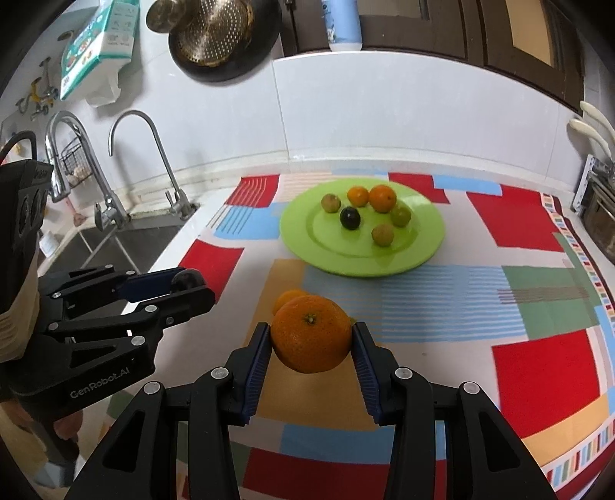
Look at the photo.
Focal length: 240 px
### From the gripper camera's point of view, where exactly is the faucet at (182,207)? Please answer with x, y, z in millimeters using the axes x right, y down, z forward.
(-264, -117, 426)

